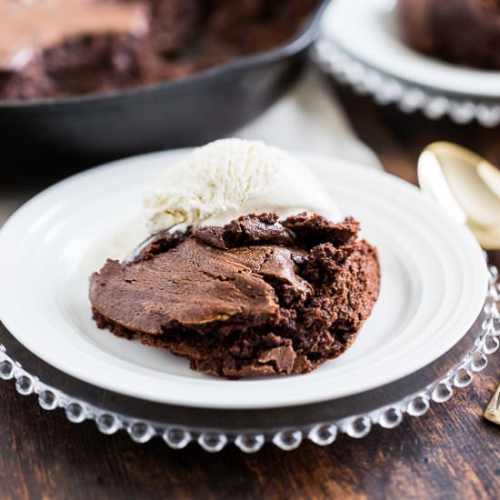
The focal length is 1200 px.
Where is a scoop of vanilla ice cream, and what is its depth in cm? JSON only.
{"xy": [233, 186], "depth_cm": 44.6}
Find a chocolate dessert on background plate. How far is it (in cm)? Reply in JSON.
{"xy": [243, 267], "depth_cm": 41.3}
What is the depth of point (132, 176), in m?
0.508
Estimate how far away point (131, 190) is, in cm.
50.2
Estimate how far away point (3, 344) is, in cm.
40.6
